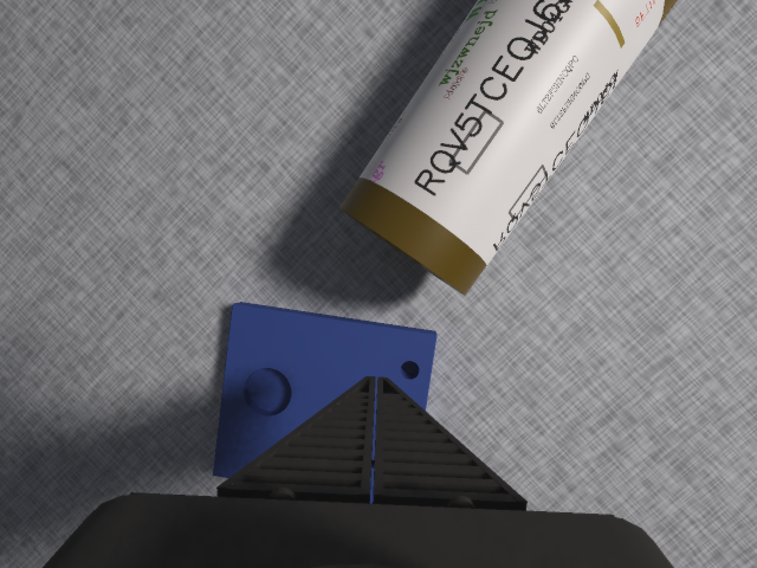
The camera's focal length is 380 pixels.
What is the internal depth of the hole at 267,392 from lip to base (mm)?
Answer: 6
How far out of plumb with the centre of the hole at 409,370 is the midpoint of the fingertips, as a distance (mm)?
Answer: 16
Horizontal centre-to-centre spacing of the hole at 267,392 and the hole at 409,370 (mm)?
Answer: 74
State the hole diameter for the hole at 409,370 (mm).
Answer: 9
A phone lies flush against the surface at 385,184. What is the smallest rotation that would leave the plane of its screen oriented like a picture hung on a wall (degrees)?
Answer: 55
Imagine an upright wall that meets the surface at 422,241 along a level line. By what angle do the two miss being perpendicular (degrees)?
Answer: 8
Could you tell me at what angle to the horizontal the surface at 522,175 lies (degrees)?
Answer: 39
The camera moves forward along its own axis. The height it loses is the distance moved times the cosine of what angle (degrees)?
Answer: 5
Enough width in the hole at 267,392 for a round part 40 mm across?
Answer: no
